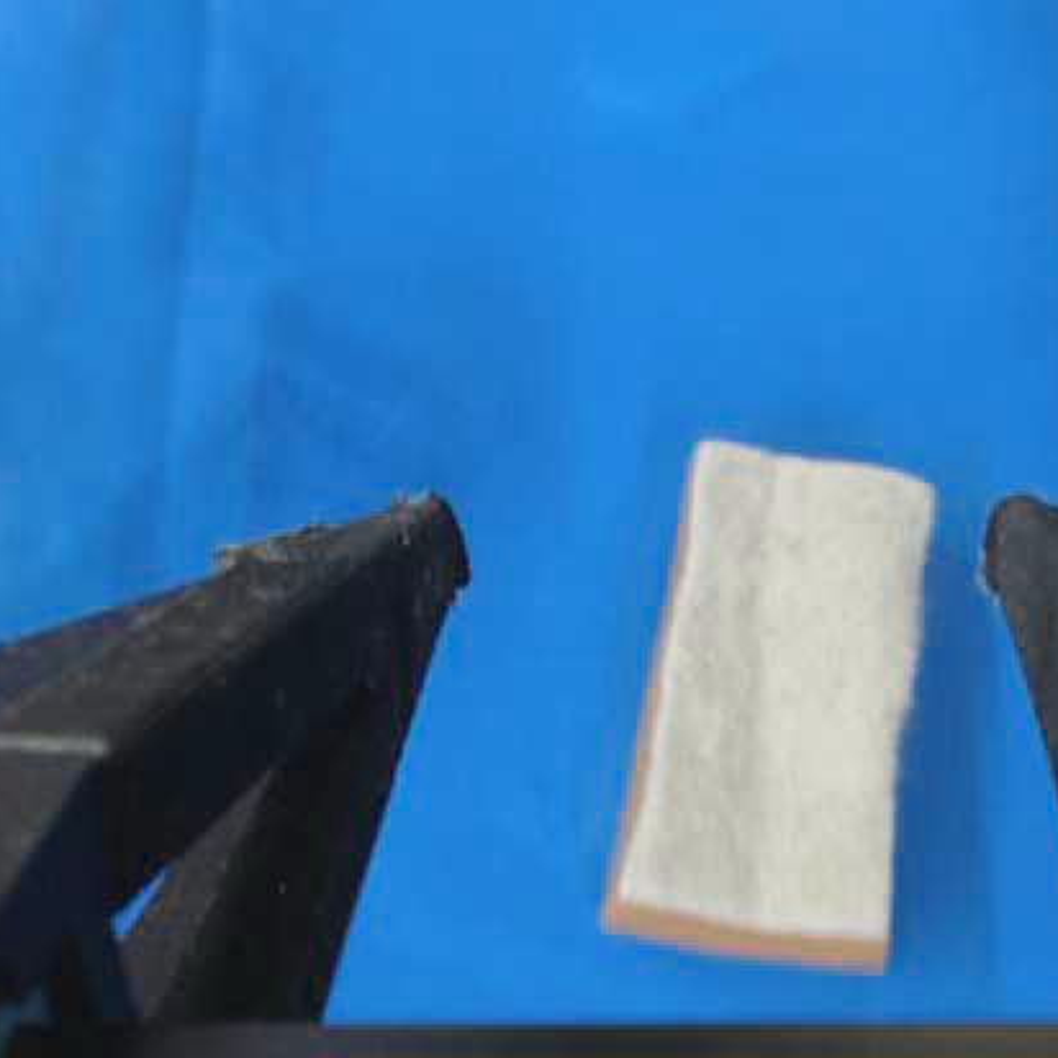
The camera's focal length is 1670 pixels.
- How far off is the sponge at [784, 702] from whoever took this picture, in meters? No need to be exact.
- 0.36 m
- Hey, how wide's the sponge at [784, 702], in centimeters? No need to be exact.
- 5 cm
